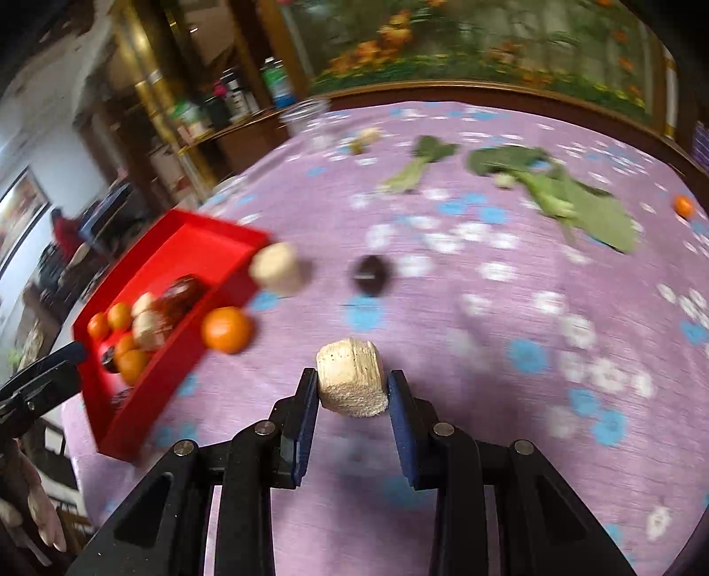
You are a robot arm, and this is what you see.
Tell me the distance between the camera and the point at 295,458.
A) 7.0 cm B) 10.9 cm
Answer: A) 7.0 cm
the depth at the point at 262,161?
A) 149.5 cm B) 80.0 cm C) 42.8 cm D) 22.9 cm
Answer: C) 42.8 cm
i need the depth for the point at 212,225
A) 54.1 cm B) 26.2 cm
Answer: B) 26.2 cm
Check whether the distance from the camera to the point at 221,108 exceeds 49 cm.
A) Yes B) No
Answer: A) Yes
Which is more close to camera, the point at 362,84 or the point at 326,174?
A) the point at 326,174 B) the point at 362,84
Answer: A) the point at 326,174
